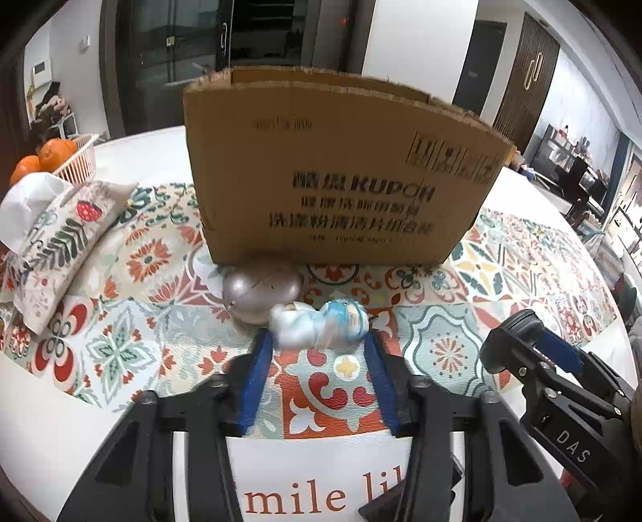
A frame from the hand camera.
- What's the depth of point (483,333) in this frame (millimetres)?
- Approximately 196 mm.
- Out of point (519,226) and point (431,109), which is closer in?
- Point (431,109).
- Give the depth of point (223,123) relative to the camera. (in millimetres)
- Approximately 109 mm.
